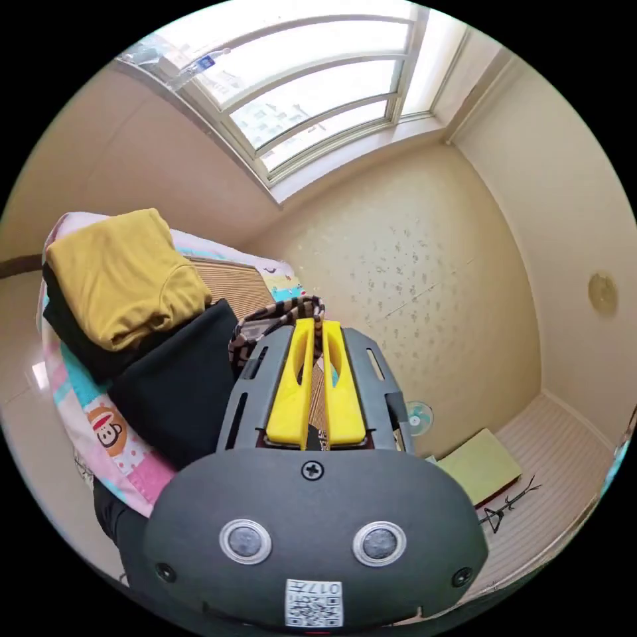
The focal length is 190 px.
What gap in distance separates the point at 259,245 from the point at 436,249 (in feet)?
6.809

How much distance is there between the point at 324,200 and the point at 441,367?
2.438 m

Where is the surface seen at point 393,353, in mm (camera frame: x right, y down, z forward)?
(821, 328, 2058)

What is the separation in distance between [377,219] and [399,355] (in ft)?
5.111

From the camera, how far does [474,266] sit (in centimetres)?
175.7

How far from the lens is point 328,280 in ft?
6.650

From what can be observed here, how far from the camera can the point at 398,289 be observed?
6.361 feet

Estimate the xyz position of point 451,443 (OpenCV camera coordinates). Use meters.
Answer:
(2.049, 1.874, 2.176)

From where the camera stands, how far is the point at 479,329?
186.7 centimetres

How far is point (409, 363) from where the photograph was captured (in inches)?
80.87

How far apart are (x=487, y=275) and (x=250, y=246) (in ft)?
9.746

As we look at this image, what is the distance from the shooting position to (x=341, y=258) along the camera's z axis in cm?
197.1

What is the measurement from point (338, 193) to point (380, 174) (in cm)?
57.8

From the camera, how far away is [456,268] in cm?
180.2

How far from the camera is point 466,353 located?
1.941 meters

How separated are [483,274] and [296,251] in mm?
2313

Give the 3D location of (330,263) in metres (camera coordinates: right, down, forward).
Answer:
(0.090, -0.677, 1.996)

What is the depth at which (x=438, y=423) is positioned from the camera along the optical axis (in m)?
2.152
